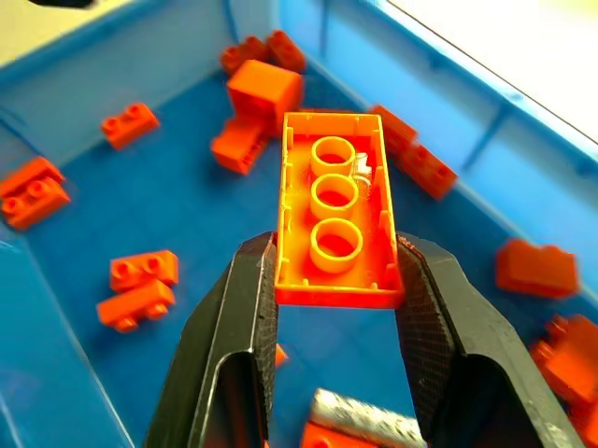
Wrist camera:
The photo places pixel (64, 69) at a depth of 19.2 cm.
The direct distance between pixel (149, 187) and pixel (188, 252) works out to 5.1 cm.
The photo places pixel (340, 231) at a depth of 9.6 cm.
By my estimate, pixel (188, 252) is 19.9 cm from the camera.
